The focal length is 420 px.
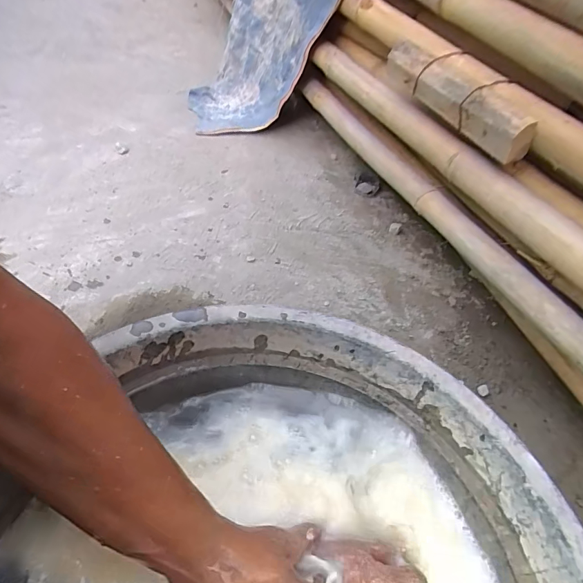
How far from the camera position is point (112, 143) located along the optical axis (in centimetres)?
109.5

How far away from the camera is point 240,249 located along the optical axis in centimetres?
85.3

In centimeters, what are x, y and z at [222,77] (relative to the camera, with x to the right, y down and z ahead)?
(-22.1, -68.4, 134.7)

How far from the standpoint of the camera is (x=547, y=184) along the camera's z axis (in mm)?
597

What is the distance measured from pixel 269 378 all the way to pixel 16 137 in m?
1.056

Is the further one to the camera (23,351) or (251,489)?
(251,489)

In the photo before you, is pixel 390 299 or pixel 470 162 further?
pixel 390 299

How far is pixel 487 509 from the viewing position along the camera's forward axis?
0.405m

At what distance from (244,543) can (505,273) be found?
50.0 cm

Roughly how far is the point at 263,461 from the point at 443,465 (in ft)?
0.618

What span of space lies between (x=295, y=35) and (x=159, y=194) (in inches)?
20.06

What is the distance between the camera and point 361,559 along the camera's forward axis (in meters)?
0.372

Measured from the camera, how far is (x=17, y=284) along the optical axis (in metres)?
0.281

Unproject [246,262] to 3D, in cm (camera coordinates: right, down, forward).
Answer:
(-8.8, -5.8, 83.0)

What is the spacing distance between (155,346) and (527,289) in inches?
19.75

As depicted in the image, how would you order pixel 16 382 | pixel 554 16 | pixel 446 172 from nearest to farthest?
pixel 16 382 < pixel 554 16 < pixel 446 172

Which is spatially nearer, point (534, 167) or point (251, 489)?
point (251, 489)

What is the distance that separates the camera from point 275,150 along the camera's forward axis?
113.6 cm

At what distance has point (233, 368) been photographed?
19.19 inches

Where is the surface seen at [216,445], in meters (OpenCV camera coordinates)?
(-0.082, 0.168, 0.462)

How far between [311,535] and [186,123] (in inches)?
46.28

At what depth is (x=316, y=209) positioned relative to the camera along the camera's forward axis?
981mm

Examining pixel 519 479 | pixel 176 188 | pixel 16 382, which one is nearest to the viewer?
pixel 16 382
